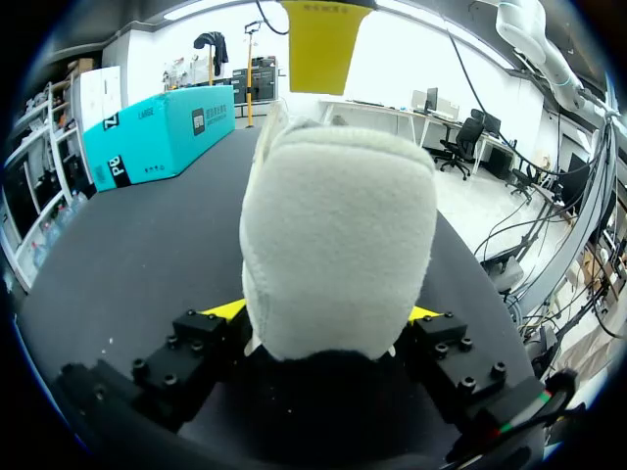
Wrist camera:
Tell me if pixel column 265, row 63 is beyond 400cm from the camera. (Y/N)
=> N
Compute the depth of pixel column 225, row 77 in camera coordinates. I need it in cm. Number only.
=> 191.8
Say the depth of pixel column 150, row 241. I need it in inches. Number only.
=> 6.8
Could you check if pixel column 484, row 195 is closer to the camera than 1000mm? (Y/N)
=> N
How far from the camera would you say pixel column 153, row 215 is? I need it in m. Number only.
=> 0.209
